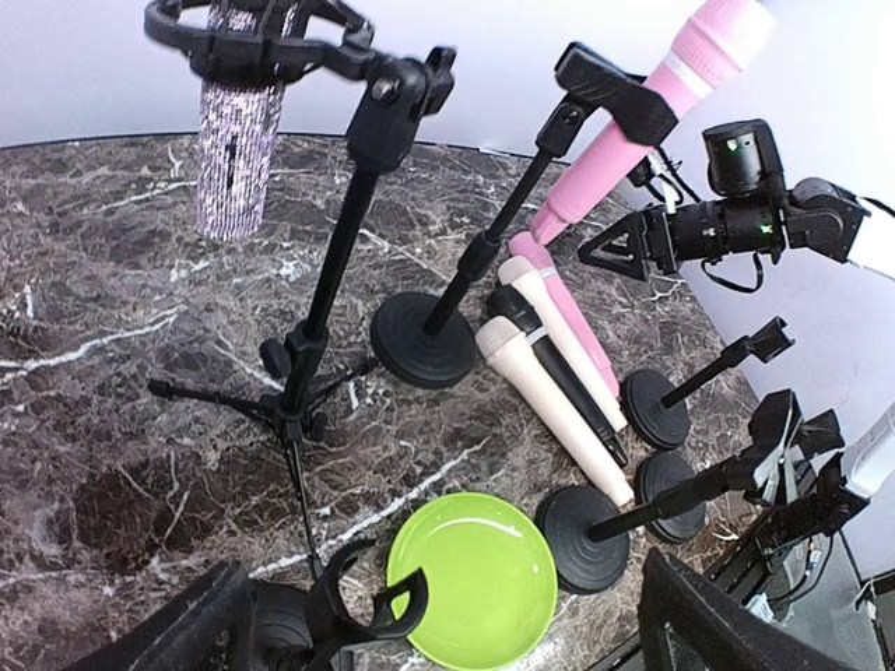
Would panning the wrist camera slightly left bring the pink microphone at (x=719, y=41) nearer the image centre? No
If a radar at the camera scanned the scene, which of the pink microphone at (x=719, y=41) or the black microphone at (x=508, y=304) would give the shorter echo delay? The pink microphone
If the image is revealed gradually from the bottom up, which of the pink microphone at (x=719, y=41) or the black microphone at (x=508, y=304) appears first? The black microphone
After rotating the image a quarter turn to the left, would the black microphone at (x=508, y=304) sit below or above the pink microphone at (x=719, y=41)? Below
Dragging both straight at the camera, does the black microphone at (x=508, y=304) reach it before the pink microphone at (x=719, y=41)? No
